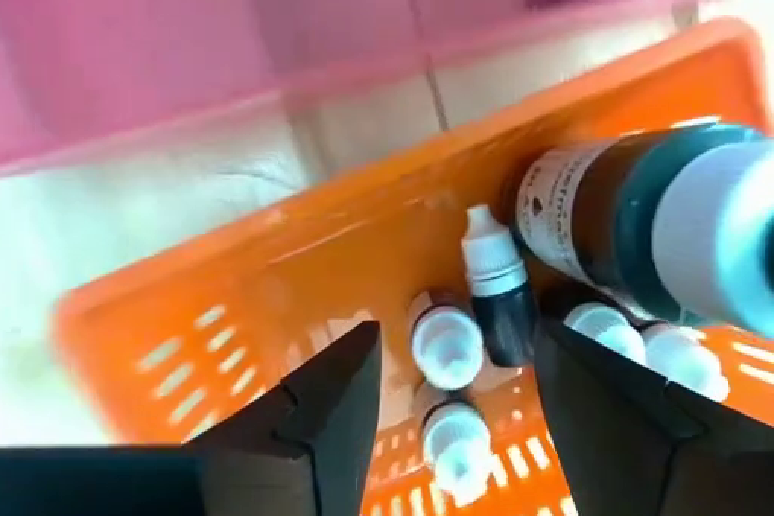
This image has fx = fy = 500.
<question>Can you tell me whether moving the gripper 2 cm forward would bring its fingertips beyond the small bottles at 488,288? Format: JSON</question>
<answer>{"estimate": false}</answer>
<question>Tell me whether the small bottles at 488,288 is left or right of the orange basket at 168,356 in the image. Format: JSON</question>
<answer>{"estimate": "right"}</answer>
